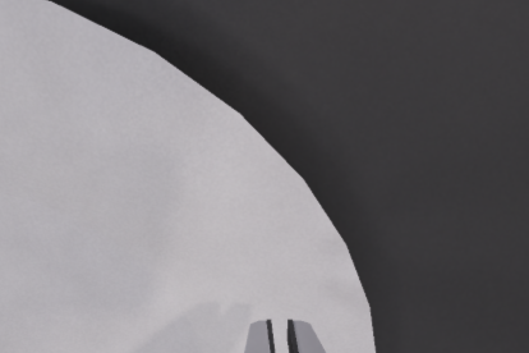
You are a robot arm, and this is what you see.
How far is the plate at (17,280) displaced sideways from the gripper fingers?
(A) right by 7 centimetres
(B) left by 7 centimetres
B
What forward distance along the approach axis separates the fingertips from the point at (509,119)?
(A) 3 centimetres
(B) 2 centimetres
A
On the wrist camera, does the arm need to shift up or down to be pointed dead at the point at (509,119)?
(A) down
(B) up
B
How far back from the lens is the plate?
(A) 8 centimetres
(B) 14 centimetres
B
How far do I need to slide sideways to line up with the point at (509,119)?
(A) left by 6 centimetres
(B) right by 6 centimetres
B
